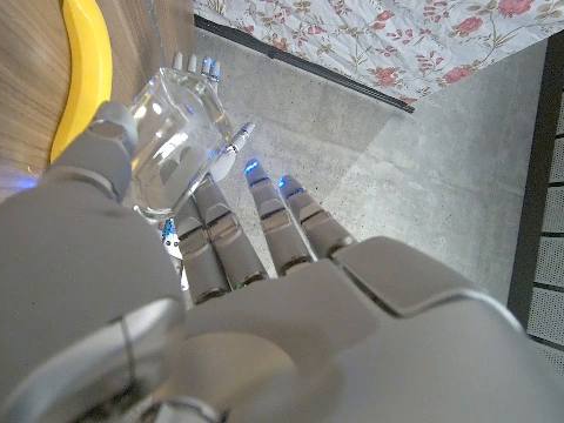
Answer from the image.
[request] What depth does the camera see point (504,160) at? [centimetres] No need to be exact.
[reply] 130 cm.
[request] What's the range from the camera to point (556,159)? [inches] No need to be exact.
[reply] 49 in.
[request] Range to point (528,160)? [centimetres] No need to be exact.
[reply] 134 cm.
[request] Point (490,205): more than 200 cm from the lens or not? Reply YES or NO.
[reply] NO.
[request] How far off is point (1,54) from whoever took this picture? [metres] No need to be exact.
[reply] 0.16 m.
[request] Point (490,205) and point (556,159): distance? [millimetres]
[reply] 285 mm.
